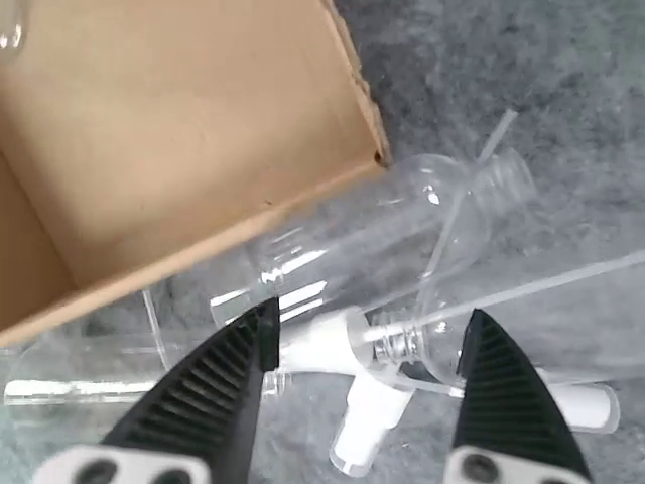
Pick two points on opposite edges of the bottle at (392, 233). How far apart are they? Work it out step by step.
Physical size ≈ 14.2 cm
Opposite edges: (213, 316), (527, 171)
Size in pixels = sqrt((527 - 213)^2 + (316 - 171)^2) = 346 px
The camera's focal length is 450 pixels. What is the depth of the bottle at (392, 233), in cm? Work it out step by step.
Distance = focal length * physical size / size in pixels = 450 * 14.2 / 346 = 18.5 cm
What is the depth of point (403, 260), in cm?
18.3
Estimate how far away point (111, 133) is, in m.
0.20
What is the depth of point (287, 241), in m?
0.19
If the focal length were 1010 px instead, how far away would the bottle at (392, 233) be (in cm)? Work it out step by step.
Distance = focal length * physical size / size in pixels = 1010 * 14.2 / 346 = 41.5 cm
